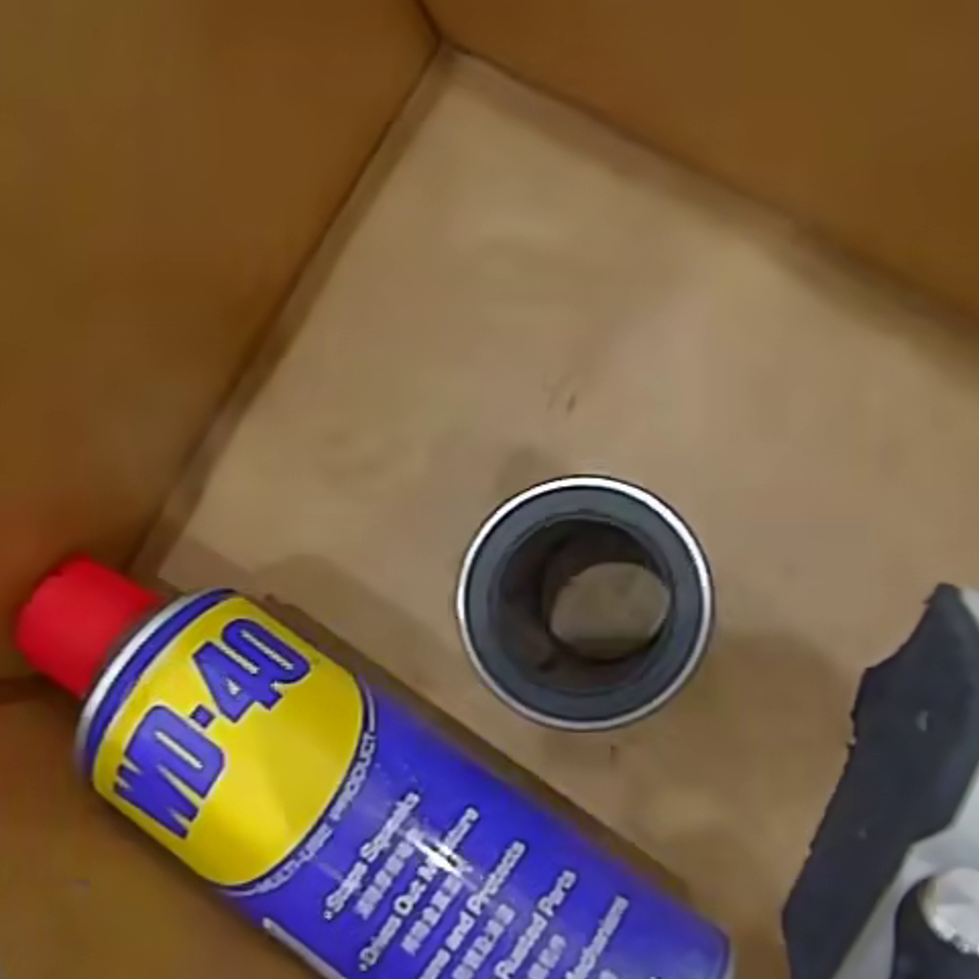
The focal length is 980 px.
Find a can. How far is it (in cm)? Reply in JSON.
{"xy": [404, 882], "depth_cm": 21.1}
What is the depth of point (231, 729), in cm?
22.0
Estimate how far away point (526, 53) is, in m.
0.24
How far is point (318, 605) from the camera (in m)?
0.28
